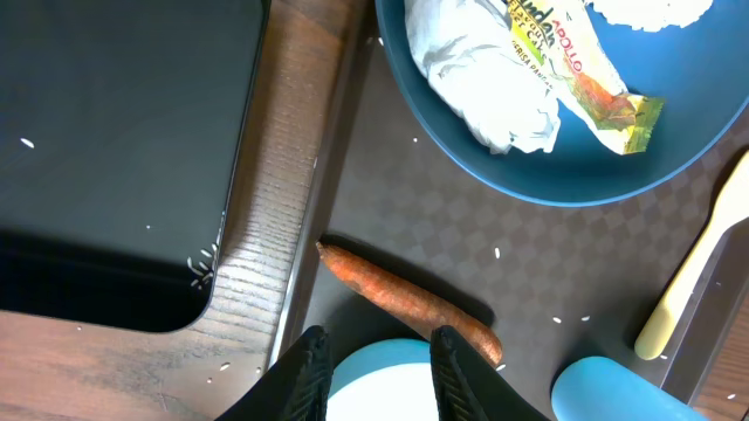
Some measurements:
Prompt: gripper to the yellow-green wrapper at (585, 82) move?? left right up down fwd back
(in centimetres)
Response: You'd move 11.6 cm to the right, 4.4 cm up and 14.8 cm forward.

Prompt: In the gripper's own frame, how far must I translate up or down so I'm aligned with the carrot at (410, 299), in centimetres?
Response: For the arm to point straight at the carrot at (410, 299), its up/down shift in gripper coordinates is 6.9 cm down.

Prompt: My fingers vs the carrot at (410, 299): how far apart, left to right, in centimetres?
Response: 1.9 cm to the right, approximately.

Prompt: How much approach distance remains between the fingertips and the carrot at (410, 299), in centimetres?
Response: Approx. 10.2 cm.

